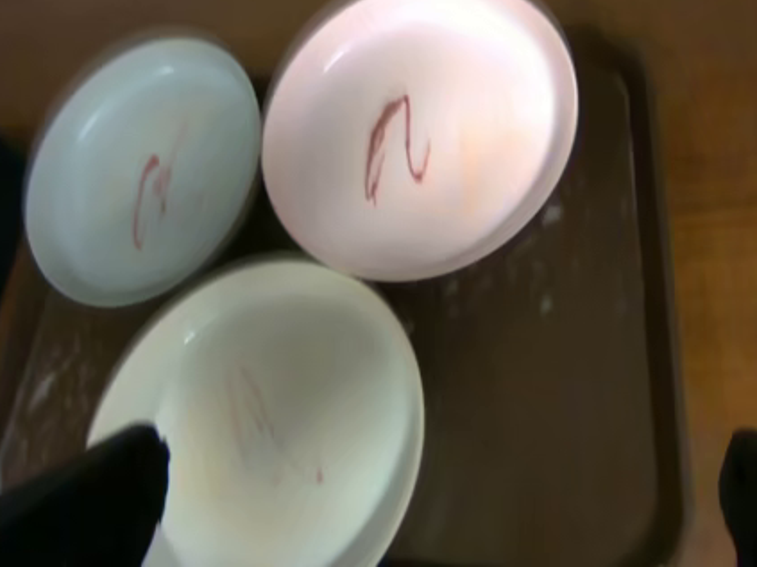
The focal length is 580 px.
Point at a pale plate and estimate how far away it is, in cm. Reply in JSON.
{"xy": [419, 129], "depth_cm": 34.7}
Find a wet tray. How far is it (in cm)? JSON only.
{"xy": [550, 478], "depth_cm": 26.4}
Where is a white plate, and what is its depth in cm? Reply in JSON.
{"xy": [269, 372], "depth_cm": 32.2}
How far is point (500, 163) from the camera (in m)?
0.33
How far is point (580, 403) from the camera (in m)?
0.27
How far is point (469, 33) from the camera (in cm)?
35.2
